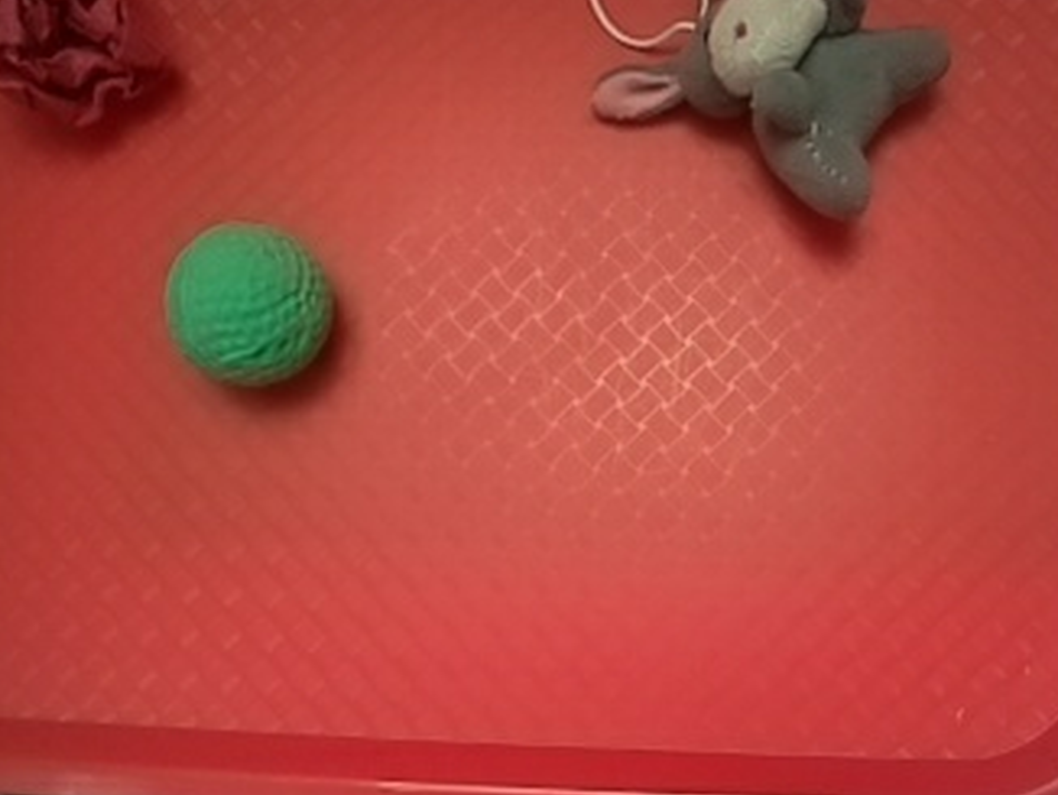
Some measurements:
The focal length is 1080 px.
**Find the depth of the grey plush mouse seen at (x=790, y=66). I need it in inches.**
10.1 in

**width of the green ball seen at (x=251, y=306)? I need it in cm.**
4.0 cm

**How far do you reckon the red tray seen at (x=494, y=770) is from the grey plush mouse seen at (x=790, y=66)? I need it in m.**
0.190 m

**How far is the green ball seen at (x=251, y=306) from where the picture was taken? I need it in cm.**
25.8 cm

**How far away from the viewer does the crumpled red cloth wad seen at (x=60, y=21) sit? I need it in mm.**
270 mm

